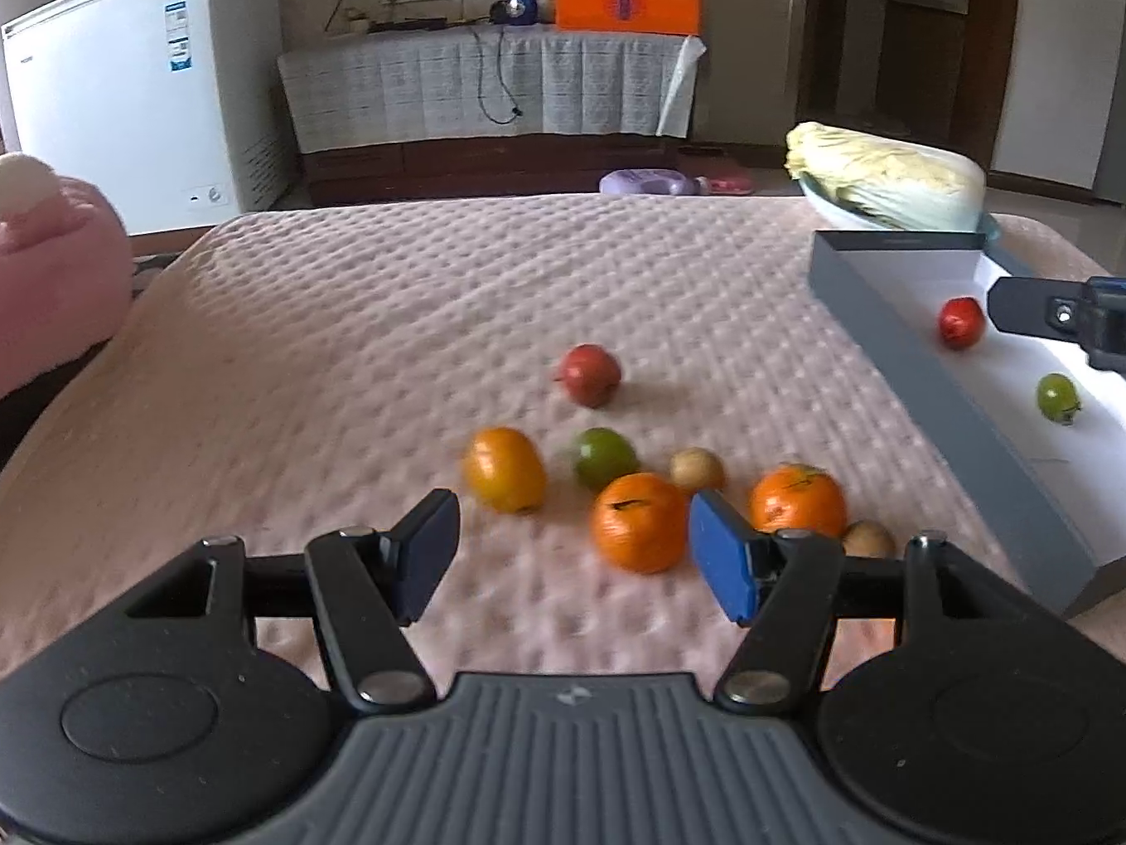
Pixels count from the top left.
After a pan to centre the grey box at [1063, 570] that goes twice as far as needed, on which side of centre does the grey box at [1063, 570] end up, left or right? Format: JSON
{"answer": "left"}
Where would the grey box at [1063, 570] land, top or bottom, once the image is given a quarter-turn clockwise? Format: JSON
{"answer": "bottom"}
